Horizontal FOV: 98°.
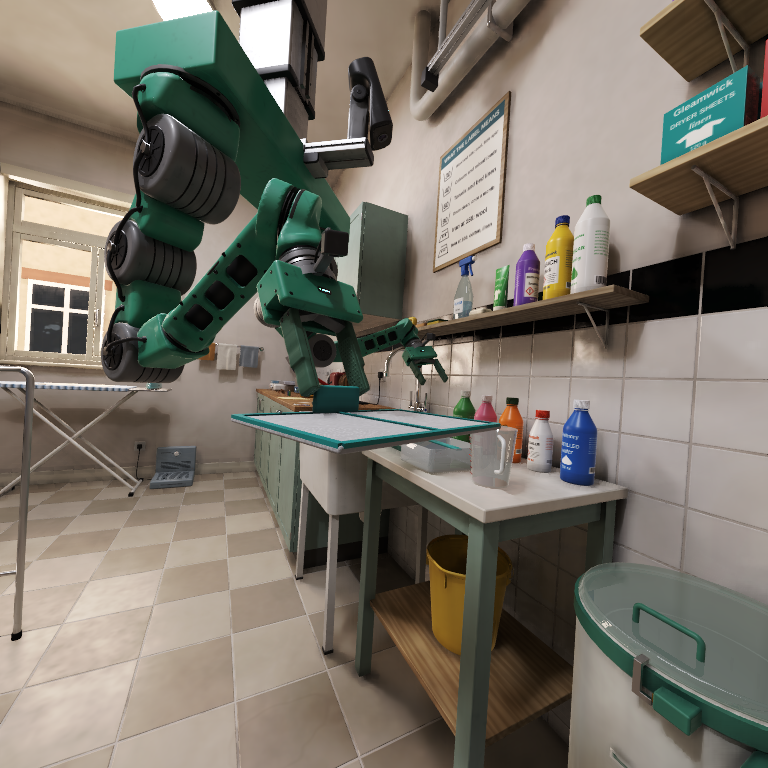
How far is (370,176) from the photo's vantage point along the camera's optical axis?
102.01 inches

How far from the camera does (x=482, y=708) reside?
687 mm

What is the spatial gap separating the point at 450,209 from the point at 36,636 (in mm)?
2457

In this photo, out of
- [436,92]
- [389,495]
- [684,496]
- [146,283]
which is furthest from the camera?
[436,92]

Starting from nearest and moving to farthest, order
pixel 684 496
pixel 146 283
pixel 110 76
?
pixel 146 283 → pixel 684 496 → pixel 110 76

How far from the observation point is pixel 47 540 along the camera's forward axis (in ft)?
6.294

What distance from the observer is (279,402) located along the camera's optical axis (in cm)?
216.1

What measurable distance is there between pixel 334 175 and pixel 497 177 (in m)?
2.497

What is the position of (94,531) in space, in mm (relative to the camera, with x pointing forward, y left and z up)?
(2054, 1792, -913)

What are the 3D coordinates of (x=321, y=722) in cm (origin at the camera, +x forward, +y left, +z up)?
(100.1, 18.9, -102.1)

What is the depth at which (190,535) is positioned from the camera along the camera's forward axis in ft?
6.822

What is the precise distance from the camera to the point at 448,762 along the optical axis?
3.005ft

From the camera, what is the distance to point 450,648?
3.154 feet

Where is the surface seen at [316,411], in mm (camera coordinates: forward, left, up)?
(331, 67, -27)

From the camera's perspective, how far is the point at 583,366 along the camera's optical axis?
0.997 meters

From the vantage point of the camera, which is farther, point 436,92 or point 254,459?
point 254,459

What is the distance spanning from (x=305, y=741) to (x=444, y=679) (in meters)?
0.460

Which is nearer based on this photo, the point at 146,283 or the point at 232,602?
the point at 146,283

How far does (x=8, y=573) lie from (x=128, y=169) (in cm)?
328.4

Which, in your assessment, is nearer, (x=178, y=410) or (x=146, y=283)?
(x=146, y=283)

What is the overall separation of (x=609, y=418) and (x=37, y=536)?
297.2cm

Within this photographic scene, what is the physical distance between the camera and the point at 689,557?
0.755 m

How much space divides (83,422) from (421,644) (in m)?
3.365
